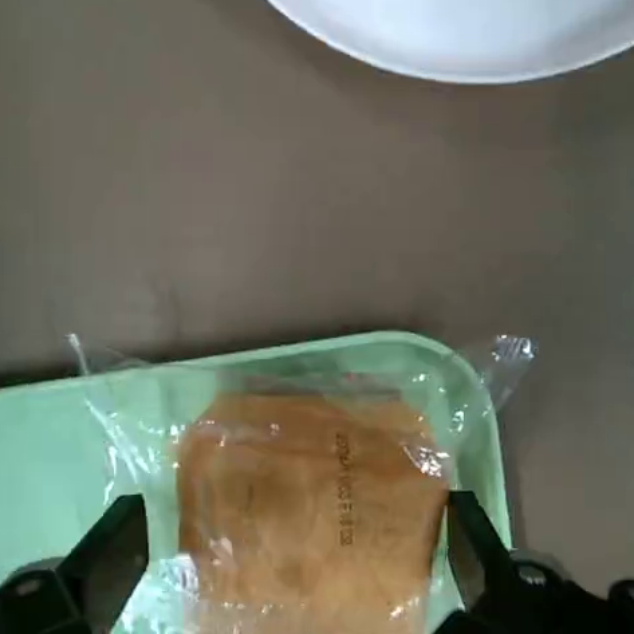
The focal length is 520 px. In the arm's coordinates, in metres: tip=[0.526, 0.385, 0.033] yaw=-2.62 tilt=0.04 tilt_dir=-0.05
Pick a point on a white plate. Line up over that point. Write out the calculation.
White plate: pixel (449, 36)
Where the gripper would land: (301, 496)
Gap right in the image: about 0.047 m
Gap up in the image: about 0.139 m
Image right, in the arm's axes = (cos(yaw), sin(yaw)) = (cos(-2.62), sin(-2.62)) = (-0.867, -0.498)
Image up, in the arm's axes = (-sin(yaw), cos(yaw)) = (0.498, -0.867)
Move = gap right * image right + gap up * image up = 0.047 * (-0.867, -0.498) + 0.139 * (0.498, -0.867) = (0.028, -0.144) m
New position = tip + move = (0.526, 0.385) + (0.028, -0.144) = (0.554, 0.241) m
Length of the move = sqrt(0.028^2 + (-0.144)^2) = 0.147 m
Lined up to begin with (within 0.02 m)? 0.147 >= 0.02, so no
